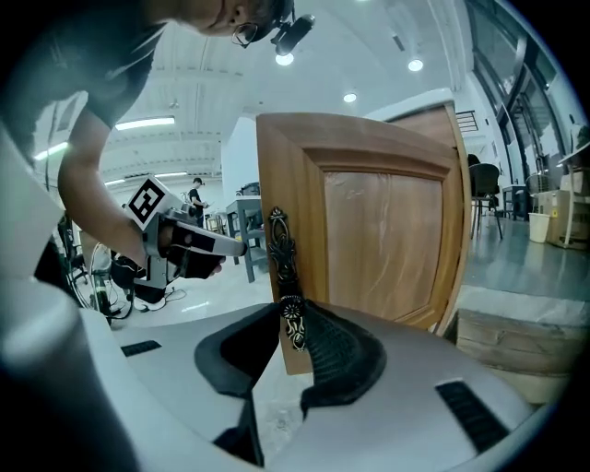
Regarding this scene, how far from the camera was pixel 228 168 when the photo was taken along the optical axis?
2926 millimetres

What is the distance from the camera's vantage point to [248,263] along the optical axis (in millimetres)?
1209

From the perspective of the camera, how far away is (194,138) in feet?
8.477

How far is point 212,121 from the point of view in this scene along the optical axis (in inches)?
87.02

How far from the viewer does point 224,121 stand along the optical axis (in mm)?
2317
